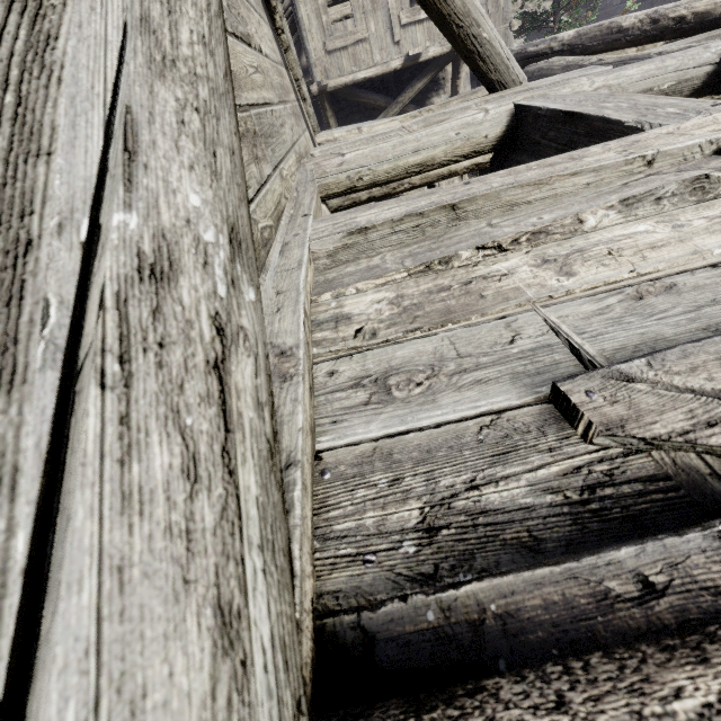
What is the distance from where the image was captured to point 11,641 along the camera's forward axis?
0.26m

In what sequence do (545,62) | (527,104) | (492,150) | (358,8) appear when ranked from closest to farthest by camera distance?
(527,104) < (492,150) < (545,62) < (358,8)

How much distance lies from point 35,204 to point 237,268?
9.2 inches

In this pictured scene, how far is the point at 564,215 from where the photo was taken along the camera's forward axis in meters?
1.58

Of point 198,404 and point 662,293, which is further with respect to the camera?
point 662,293

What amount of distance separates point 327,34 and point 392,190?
940 centimetres

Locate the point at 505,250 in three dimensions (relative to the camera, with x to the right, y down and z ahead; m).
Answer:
(0.65, -0.49, 1.62)

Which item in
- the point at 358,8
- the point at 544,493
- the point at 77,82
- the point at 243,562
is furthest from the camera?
the point at 358,8

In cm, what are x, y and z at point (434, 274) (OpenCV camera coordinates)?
(33, -38, 159)

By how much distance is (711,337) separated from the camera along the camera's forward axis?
0.88m

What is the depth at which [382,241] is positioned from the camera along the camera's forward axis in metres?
1.88

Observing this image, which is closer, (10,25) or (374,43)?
(10,25)

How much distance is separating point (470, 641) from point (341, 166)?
3986mm

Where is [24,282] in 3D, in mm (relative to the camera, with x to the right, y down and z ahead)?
(-336, -78, 361)

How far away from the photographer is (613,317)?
1.14m

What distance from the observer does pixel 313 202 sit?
2406 millimetres

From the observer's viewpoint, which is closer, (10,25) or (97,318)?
(97,318)

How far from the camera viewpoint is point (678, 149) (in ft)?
5.77

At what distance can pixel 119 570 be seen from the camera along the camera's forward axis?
1.00 ft

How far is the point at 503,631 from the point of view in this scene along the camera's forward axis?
1.83 ft

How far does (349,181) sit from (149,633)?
161 inches

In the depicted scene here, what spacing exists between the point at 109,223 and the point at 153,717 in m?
0.48

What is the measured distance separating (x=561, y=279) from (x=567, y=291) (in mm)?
73
